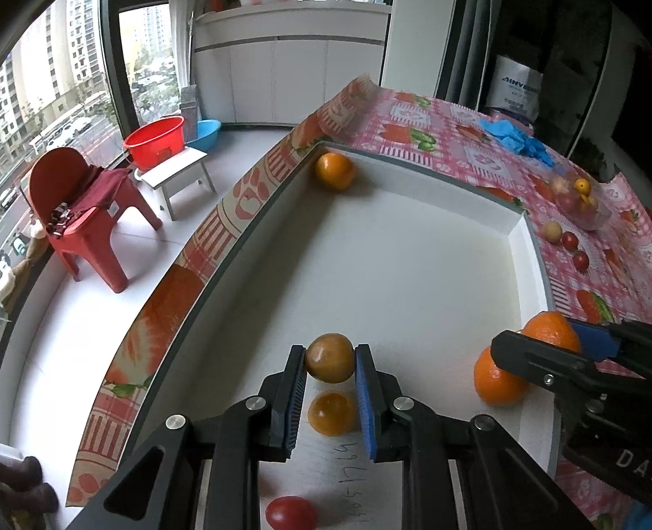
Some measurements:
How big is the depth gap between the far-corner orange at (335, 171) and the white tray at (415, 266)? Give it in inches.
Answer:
About 1.1 inches.
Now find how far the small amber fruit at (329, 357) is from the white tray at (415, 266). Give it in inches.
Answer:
About 4.3 inches.
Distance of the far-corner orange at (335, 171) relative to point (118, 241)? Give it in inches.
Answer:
About 46.9 inches.
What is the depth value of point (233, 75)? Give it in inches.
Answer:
About 48.1 inches.
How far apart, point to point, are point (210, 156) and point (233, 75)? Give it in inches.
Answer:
About 21.1 inches.
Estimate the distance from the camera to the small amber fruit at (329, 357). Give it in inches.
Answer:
About 4.2 inches.
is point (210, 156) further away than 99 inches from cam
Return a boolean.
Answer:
False
